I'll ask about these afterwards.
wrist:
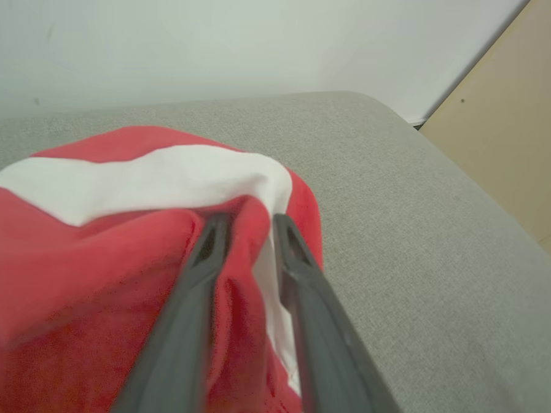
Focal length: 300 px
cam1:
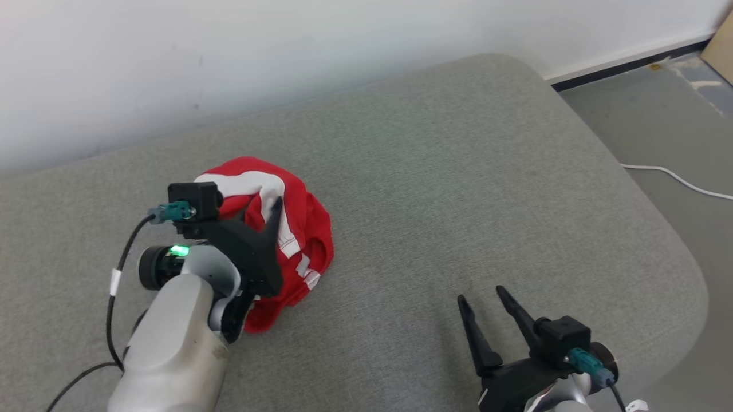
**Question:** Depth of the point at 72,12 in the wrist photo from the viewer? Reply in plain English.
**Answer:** From the lens, the point at 72,12 in the wrist photo is about 337 millimeters away.

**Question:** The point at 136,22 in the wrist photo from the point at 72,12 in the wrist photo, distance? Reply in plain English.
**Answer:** Straight-line distance, the point at 136,22 in the wrist photo to the point at 72,12 in the wrist photo: 82 millimeters.

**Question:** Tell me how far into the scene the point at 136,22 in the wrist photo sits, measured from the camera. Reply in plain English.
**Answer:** In camera coordinates, the point at 136,22 in the wrist photo has a depth of 393 millimeters.

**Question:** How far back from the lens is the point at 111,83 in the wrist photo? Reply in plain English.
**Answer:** The distance between the camera and the point at 111,83 in the wrist photo comes out to 429 millimeters.

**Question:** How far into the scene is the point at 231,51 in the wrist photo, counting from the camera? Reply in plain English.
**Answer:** The picture puts the point at 231,51 in the wrist photo at a depth of 523 millimeters.

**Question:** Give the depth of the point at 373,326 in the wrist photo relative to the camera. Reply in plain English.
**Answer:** The point at 373,326 in the wrist photo is at a depth of 239 millimeters.

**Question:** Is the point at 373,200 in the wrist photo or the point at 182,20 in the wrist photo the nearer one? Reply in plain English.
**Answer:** Of the point at 373,200 in the wrist photo and the point at 182,20 in the wrist photo, the one in front from the camera's view is the point at 373,200 in the wrist photo.

